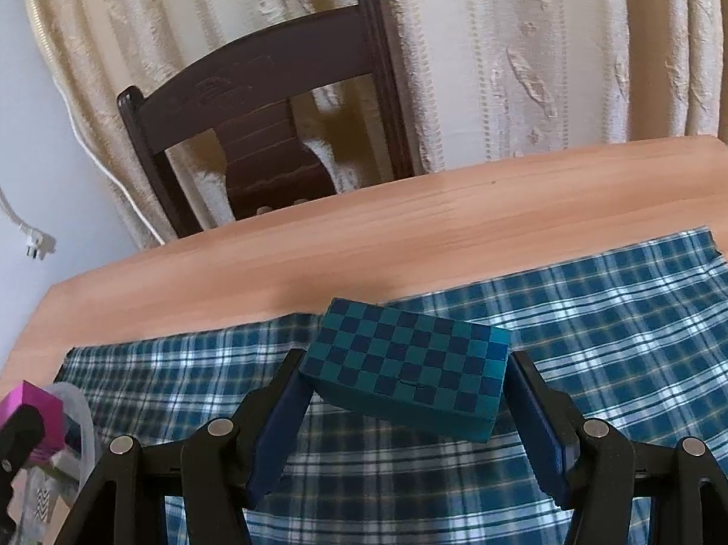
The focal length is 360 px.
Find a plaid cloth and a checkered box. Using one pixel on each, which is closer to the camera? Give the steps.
Plaid cloth: pixel (383, 524), depth ≈ 13.3 cm
Checkered box: pixel (416, 370), depth ≈ 9.7 cm
Compare the depths: 9.7 < 13.3
Closer: checkered box
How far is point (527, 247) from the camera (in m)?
0.254
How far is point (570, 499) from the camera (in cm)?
5.8
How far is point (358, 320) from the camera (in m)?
0.111
